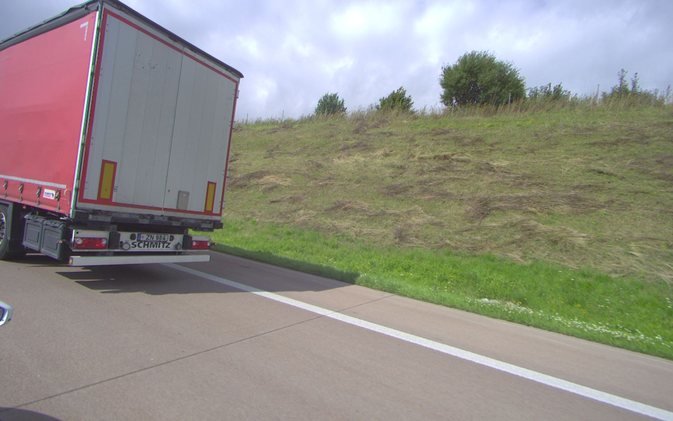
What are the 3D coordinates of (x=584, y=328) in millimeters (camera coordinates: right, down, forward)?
(4532, 1916, 6360)

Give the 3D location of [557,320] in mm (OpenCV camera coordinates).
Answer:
(4256, 1885, 6716)

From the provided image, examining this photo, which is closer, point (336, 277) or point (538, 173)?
point (336, 277)

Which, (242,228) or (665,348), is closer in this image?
(665,348)

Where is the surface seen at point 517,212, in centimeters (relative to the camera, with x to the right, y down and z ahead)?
(714, -30, 1374)

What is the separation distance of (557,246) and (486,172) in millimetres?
6352

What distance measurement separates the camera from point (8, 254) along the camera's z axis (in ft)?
20.6

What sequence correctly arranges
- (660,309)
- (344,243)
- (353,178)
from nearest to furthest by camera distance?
(660,309), (344,243), (353,178)

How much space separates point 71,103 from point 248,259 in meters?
6.40

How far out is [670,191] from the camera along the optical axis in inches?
511

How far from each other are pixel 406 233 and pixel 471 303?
665 centimetres

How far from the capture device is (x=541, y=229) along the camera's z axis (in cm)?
1249

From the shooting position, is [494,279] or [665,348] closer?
[665,348]

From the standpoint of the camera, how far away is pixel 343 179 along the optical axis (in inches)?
785

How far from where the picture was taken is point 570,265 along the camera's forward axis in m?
10.7

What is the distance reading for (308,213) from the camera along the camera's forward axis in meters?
17.0

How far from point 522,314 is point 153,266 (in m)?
6.99

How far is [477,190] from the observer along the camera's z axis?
15875 millimetres

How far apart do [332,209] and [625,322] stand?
1172 centimetres

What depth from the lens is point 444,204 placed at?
1530 cm

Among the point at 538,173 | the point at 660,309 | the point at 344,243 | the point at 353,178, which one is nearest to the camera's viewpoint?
the point at 660,309

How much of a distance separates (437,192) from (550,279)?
7.05 meters

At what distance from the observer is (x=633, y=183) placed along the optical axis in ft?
45.4
